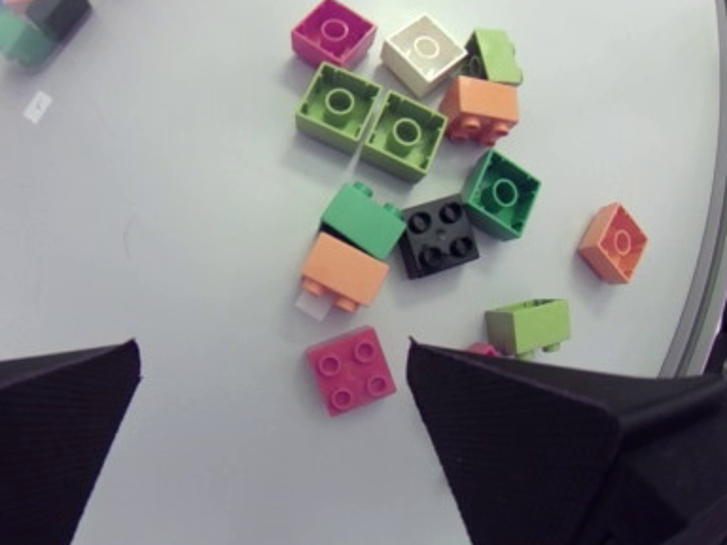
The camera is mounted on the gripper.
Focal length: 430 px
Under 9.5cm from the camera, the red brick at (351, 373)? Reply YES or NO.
NO

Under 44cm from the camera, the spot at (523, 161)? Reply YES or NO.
YES

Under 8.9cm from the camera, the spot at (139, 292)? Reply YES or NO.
NO

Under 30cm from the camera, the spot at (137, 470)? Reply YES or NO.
YES

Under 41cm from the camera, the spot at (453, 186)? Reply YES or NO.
YES

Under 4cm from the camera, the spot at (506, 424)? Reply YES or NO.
NO

